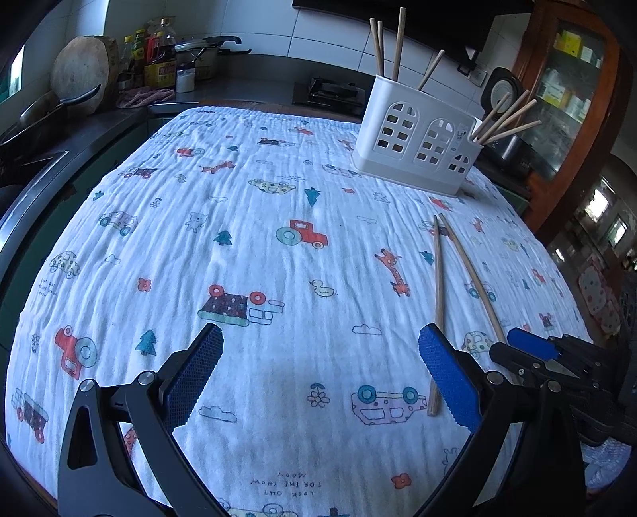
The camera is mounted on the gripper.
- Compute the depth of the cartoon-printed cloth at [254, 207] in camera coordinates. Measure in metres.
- 0.231 m
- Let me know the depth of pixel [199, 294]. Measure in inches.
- 6.2 in
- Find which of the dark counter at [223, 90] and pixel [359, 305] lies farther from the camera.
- The dark counter at [223, 90]
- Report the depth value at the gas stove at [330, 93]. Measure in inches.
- 29.1 in
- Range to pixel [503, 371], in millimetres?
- 160 mm
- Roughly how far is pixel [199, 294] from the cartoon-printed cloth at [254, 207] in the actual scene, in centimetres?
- 10.7 cm
